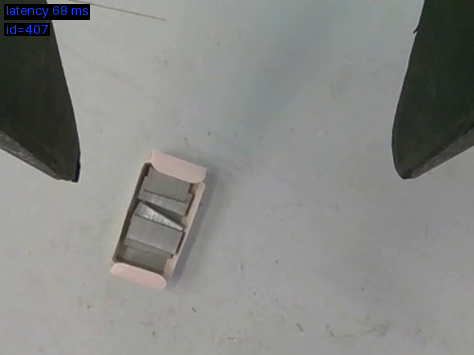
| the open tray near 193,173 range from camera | 27.3 centimetres |
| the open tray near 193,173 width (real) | 3.4 centimetres |
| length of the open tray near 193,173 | 6.6 centimetres |
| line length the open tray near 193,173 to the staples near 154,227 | 3.4 centimetres |
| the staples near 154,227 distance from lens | 27.8 centimetres |
